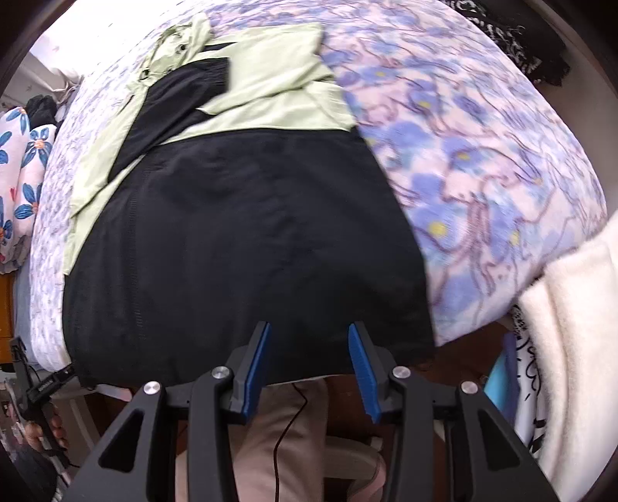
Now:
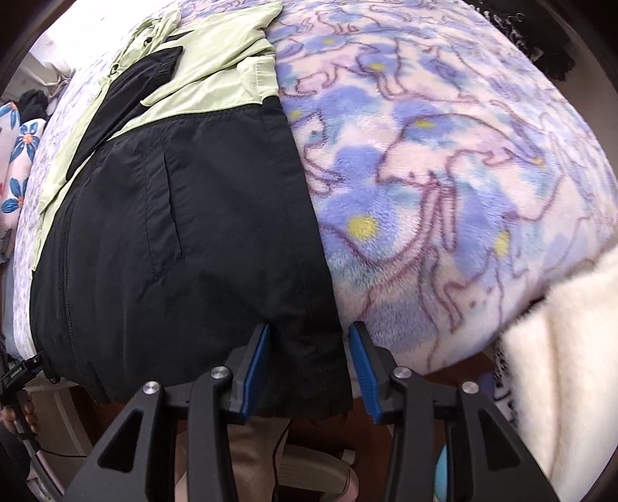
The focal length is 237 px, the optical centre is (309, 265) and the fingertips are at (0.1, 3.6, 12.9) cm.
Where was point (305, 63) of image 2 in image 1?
[366, 94]
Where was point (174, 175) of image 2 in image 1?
[276, 184]
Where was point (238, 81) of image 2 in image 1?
[313, 104]
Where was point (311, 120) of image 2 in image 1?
[385, 148]
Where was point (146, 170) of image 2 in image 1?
[237, 176]
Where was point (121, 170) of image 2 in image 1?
[200, 174]
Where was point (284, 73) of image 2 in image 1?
[350, 101]
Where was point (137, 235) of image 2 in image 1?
[246, 234]
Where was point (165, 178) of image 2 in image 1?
[266, 185]
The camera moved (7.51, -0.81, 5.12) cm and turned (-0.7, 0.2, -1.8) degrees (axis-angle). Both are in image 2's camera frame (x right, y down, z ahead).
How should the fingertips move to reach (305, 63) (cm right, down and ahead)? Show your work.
Same point in image 1: (366, 94)
Lens distortion: too large to triangulate
Estimated depth: about 16.2 cm
Right of the camera: about -0.4 cm
Down from the camera: about -19.0 cm
From the fingertips = (right, down, depth) - fingertips = (-0.4, -19.0, 16.2) - (0.1, 3.6, 12.9) = (-0.5, -22.6, 3.3) cm
Would closing now pinch that exact spot? no
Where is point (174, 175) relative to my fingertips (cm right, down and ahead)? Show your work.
Same point in image 1: (276, 184)
Lens distortion: too large to triangulate
Estimated depth: about 14.9 cm
Right of the camera: about -10.3 cm
Down from the camera: about -6.8 cm
From the fingertips = (right, down, depth) - fingertips = (-10.3, -6.8, 14.9) - (0.1, 3.6, 12.9) = (-10.4, -10.4, 2.0) cm
Would closing now pinch that exact spot? no
